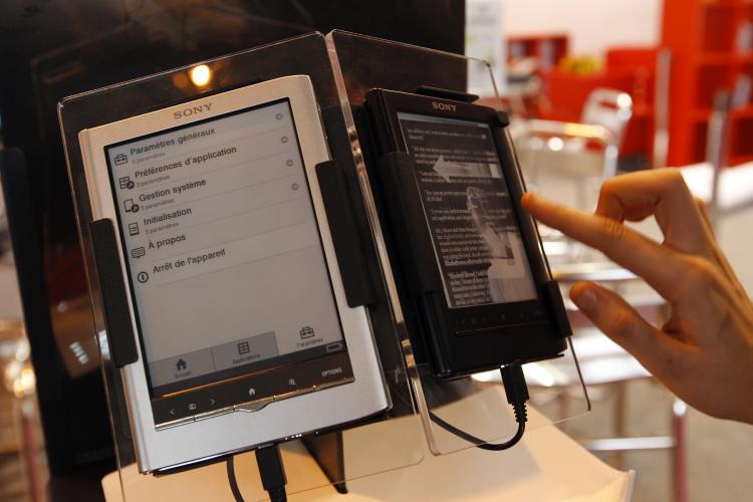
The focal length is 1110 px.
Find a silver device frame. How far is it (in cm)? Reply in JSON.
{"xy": [352, 319], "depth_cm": 53.3}
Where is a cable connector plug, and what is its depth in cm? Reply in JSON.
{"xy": [516, 390], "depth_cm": 57.2}
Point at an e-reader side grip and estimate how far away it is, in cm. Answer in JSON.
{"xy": [113, 293], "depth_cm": 53.5}
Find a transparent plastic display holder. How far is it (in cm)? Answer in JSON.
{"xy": [429, 389], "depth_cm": 55.7}
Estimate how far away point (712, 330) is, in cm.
64.7
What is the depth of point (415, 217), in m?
0.547
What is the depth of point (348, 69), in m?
0.576
